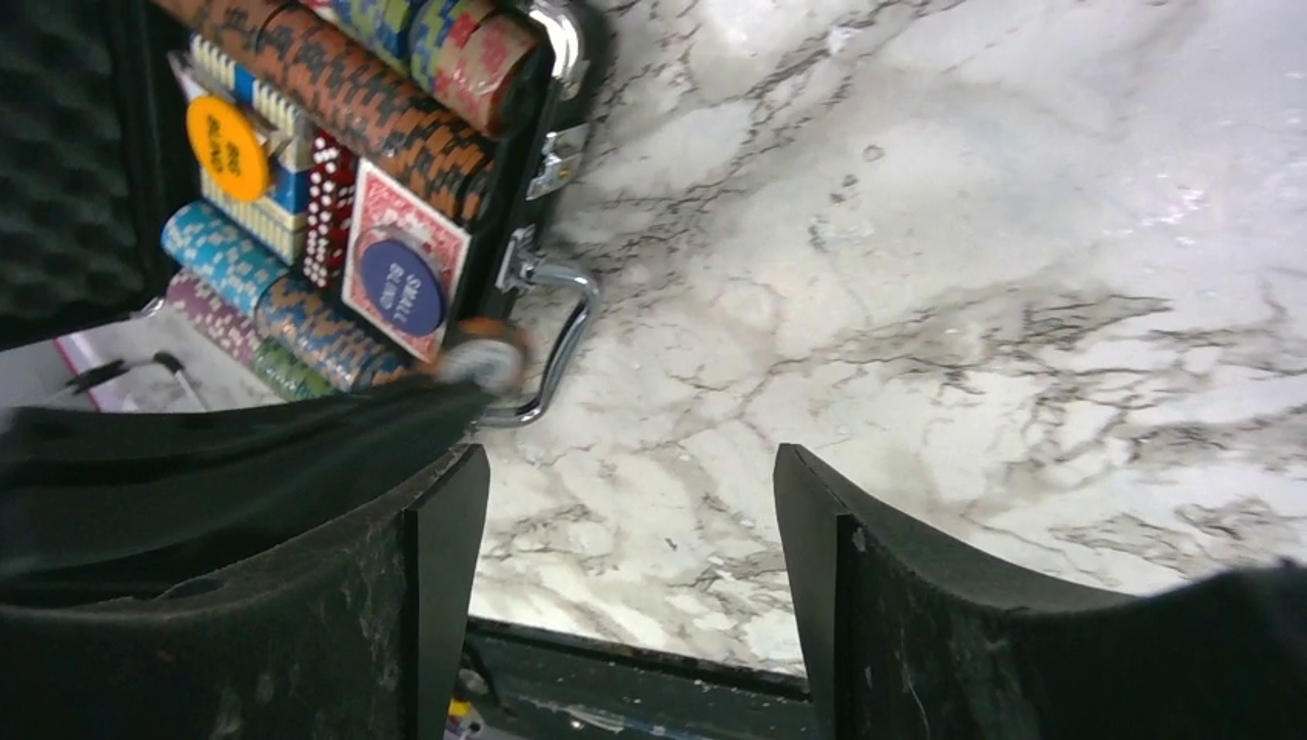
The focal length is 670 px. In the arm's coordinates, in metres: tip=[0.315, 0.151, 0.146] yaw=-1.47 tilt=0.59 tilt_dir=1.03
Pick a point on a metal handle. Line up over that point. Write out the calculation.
Metal handle: at (537, 270)
Where the gripper would land: (810, 262)
Error right in the image: about -0.105 m
Error up in the image: about -0.011 m
Image right, in the arm's axes = (cos(yaw), sin(yaw)) = (cos(-1.47), sin(-1.47)) = (0.101, -0.995)
Image up, in the arm's axes = (-sin(yaw), cos(yaw)) = (0.995, 0.101)
Move = error right * image right + error up * image up = -0.105 * (0.101, -0.995) + (-0.011) * (0.995, 0.101) = (-0.022, 0.103) m
Target = tip + move = (0.315, 0.151) + (-0.022, 0.103) = (0.293, 0.254) m
Length of the move = sqrt((-0.022)^2 + 0.103^2) = 0.105 m
Lined up already (within 0.02 m)? 0.105 >= 0.02, so no
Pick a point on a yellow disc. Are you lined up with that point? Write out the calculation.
Yellow disc: at (219, 130)
Where the gripper would land: (810, 262)
Error right in the image: about -0.268 m
Error up in the image: about 0.036 m
Image right, in the arm's axes = (cos(yaw), sin(yaw)) = (cos(-1.47), sin(-1.47)) = (0.101, -0.995)
Image up, in the arm's axes = (-sin(yaw), cos(yaw)) = (0.995, 0.101)
Move = error right * image right + error up * image up = -0.268 * (0.101, -0.995) + 0.036 * (0.995, 0.101) = (0.009, 0.270) m
Target = tip + move = (0.315, 0.151) + (0.009, 0.270) = (0.324, 0.421) m
Length of the move = sqrt(0.009^2 + 0.270^2) = 0.270 m
Lined up (within 0.02 m)? 0.270 >= 0.02, so no
